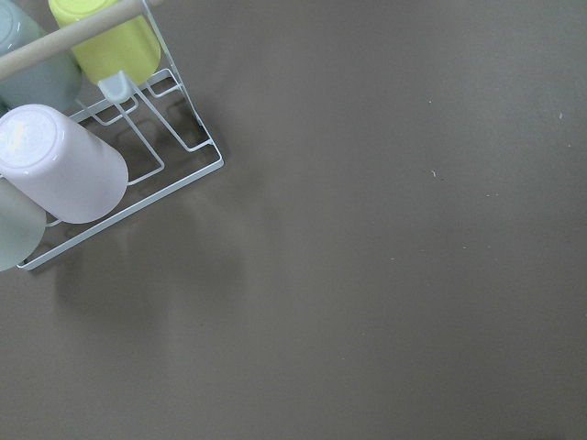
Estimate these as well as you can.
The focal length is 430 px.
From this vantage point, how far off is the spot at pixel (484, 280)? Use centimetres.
42.4 centimetres
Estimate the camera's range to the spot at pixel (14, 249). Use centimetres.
33.4 centimetres
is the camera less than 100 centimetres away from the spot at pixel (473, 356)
yep
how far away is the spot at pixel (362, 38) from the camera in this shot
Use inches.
19.8 inches
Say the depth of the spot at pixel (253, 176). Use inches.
17.9 inches
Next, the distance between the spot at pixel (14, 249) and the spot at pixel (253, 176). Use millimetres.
225 millimetres
